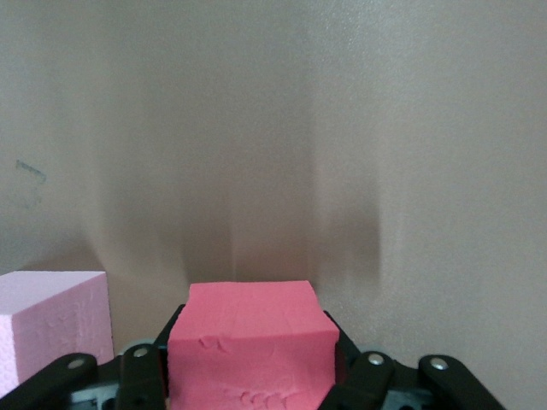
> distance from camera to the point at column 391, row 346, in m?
Approximately 0.175 meters
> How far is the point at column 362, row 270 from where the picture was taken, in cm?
Approximately 17.2 centimeters
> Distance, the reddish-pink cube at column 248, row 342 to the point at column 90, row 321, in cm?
Approximately 10.8 centimeters
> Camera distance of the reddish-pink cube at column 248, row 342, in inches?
Approximately 4.4 inches
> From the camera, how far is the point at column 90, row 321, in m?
Approximately 0.173 meters
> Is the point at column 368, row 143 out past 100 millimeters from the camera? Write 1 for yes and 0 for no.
1
